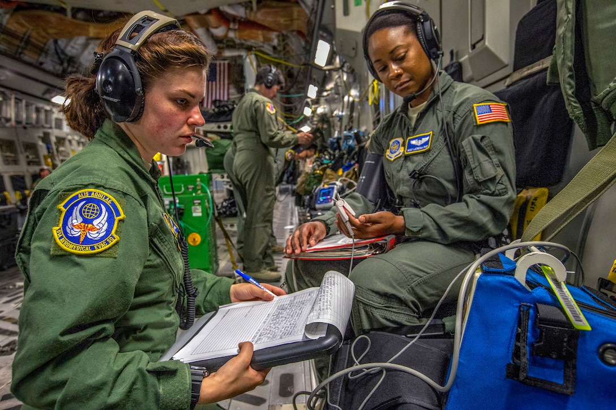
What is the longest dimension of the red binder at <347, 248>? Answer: ~30.4 centimetres.
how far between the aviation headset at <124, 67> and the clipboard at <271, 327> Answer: ~54.1 centimetres.
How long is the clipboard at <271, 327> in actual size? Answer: ~34.8 centimetres.
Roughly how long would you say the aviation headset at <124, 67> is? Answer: ~20.9 centimetres.
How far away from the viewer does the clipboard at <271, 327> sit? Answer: ~67.1 centimetres.
